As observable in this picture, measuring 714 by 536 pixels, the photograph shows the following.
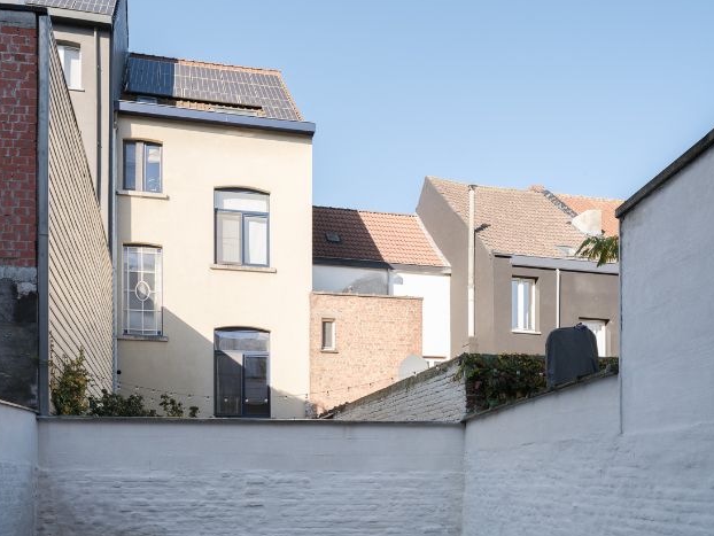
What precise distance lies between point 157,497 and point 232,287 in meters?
8.54

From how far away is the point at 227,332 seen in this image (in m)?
16.9

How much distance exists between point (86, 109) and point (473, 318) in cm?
1008

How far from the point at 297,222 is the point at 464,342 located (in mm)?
5215

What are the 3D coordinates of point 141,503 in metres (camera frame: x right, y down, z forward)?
(-2.45, 2.67, 8.59)

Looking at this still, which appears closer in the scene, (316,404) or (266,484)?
(266,484)

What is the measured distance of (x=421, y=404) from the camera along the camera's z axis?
435 inches

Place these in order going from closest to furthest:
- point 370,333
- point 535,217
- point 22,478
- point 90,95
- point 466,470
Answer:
point 22,478 → point 466,470 → point 90,95 → point 370,333 → point 535,217

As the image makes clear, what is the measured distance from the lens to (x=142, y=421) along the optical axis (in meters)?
8.70

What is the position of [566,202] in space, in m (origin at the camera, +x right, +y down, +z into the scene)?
(6.20, -1.92, 23.56)

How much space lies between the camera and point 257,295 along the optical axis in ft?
55.9

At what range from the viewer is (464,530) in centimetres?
920

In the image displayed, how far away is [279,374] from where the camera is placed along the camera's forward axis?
1706cm

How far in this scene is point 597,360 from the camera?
837cm

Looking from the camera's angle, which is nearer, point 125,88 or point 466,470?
point 466,470

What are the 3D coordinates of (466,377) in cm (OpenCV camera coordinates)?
(134, 134, 957)

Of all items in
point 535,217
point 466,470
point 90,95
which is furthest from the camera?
point 535,217

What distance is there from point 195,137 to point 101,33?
2798 mm

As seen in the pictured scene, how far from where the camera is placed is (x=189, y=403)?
16135mm

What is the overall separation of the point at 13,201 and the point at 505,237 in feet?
46.0

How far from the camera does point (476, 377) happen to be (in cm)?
957

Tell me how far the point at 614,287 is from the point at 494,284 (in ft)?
10.9

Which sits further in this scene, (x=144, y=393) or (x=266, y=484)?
(x=144, y=393)
